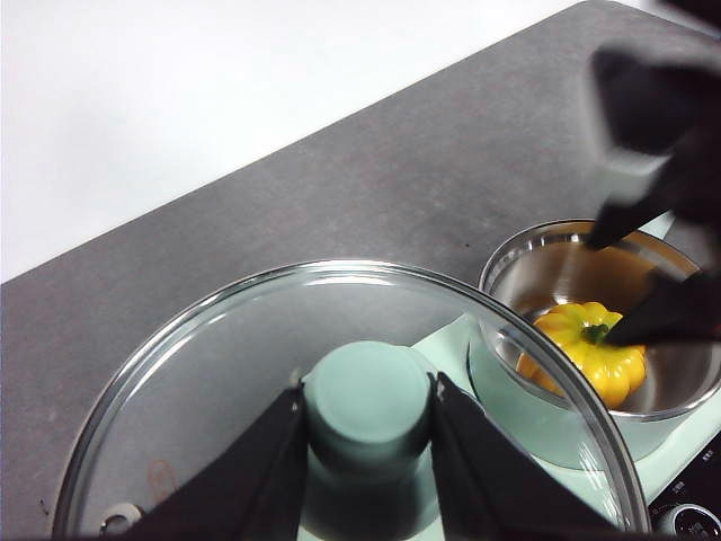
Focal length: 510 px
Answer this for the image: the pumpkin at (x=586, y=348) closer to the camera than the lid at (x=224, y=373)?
No

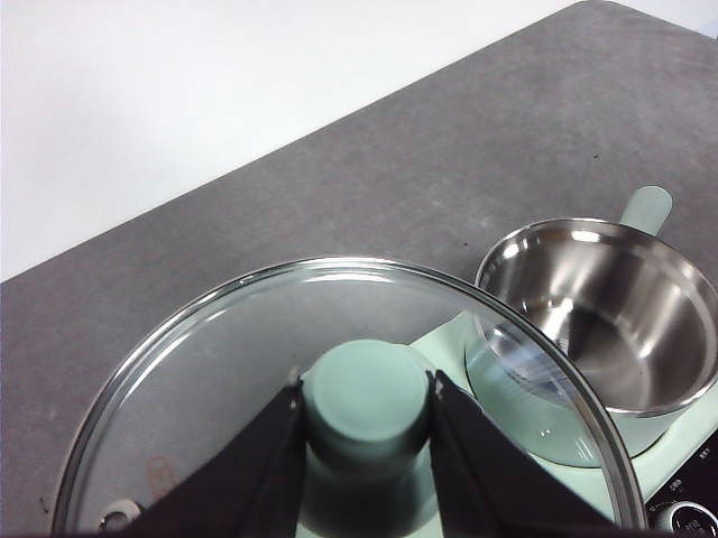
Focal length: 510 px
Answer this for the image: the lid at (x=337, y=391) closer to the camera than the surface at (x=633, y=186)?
Yes

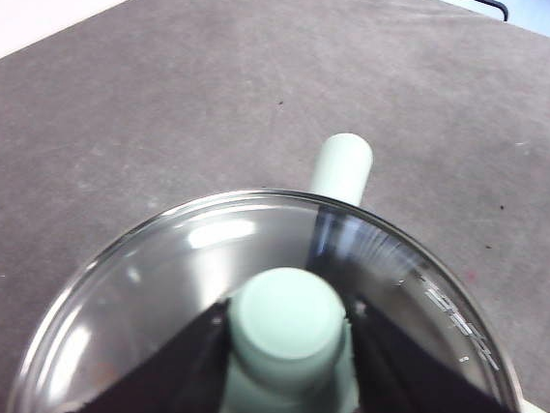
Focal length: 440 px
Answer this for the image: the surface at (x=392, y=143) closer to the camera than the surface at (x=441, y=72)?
Yes

